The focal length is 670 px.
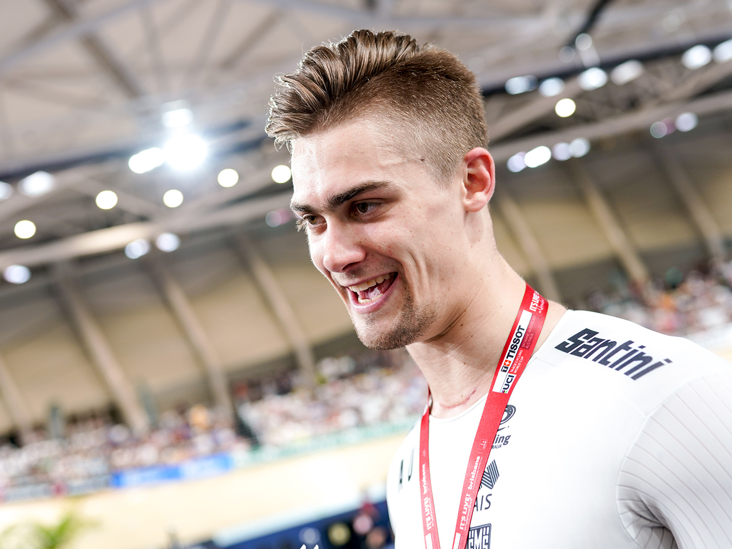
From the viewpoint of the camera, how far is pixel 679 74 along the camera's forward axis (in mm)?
21698

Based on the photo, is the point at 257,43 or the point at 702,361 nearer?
the point at 702,361

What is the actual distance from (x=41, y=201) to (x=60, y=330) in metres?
4.67

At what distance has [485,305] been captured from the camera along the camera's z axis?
49.5 inches

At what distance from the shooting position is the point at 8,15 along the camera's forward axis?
34.0 ft

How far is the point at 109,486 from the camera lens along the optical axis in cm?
1080

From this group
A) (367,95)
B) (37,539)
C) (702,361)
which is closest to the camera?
(702,361)

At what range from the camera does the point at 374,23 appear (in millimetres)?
9507

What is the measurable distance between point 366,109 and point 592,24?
1137 centimetres

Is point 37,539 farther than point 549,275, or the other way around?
point 549,275

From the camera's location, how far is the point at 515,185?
24.5 metres

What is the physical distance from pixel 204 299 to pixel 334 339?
4.60m

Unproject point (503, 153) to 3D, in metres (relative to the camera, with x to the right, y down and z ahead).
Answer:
(4.48, -3.94, 21.82)

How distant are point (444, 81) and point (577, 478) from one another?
712 mm

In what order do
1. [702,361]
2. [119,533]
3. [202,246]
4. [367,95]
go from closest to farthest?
[702,361] → [367,95] → [119,533] → [202,246]

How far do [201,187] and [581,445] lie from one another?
1944 cm

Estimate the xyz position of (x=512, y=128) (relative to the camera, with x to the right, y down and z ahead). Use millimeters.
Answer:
(4307, -4296, 19642)

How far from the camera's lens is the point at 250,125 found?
39.9ft

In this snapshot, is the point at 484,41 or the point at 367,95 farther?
the point at 484,41

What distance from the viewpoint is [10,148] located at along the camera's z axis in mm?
11077

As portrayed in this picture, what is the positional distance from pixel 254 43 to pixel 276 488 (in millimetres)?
8642

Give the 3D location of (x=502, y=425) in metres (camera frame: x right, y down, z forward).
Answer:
(0.24, 0.27, 1.20)

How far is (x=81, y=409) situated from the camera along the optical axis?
21171 mm
